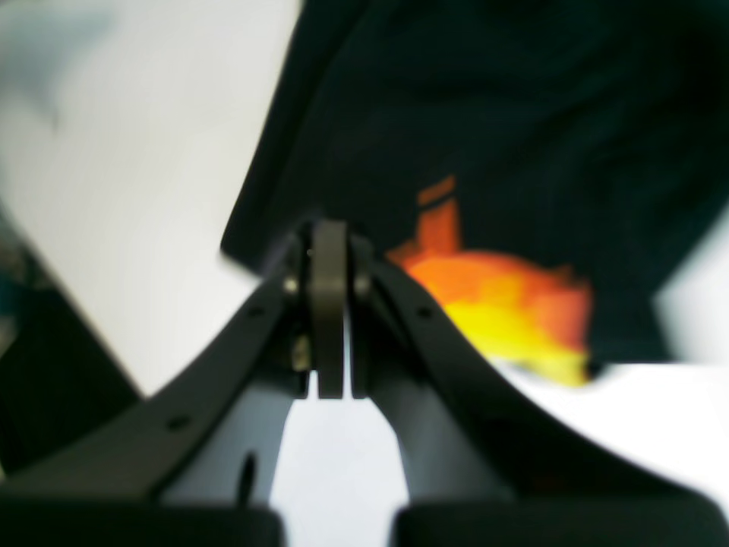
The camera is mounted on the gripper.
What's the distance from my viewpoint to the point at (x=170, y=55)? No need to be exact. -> approx. 27 centimeters
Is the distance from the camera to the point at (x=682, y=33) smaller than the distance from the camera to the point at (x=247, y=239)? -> yes
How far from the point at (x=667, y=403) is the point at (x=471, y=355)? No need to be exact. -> approx. 11 centimeters
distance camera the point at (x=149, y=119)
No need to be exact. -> approx. 26 centimeters
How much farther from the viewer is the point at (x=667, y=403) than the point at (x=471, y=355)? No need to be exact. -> approx. 7 centimeters
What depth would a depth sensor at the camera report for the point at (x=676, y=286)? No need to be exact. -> approx. 15 centimeters
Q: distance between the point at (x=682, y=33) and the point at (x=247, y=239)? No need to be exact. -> approx. 21 centimeters
